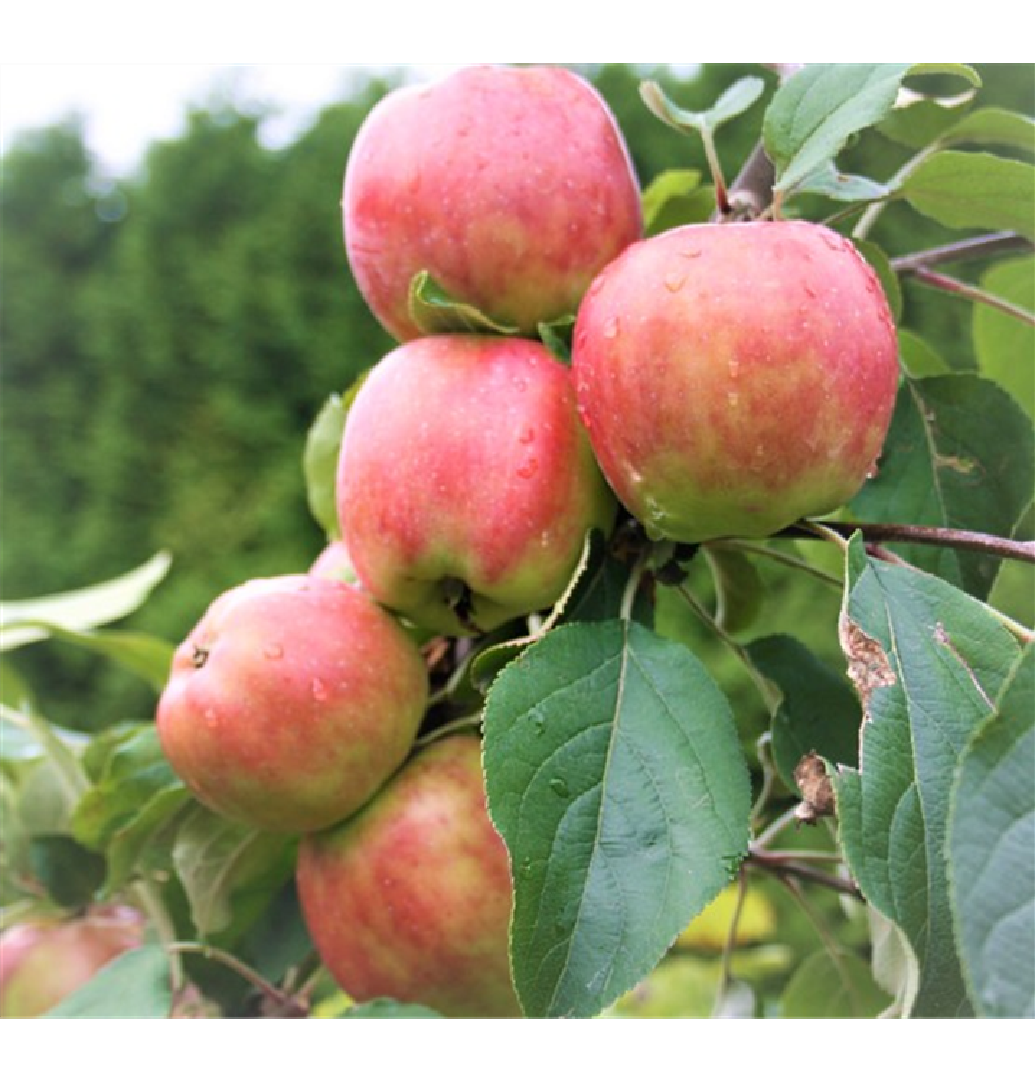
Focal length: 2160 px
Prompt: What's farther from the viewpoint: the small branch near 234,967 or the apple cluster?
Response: The small branch.

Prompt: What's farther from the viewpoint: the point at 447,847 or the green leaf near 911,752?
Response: The point at 447,847.

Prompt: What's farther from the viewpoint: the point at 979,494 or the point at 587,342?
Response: The point at 979,494.

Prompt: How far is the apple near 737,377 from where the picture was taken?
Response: 18.1 in.

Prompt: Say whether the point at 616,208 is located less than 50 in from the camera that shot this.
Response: Yes.

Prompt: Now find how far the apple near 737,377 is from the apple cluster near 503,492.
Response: 2.6 in.

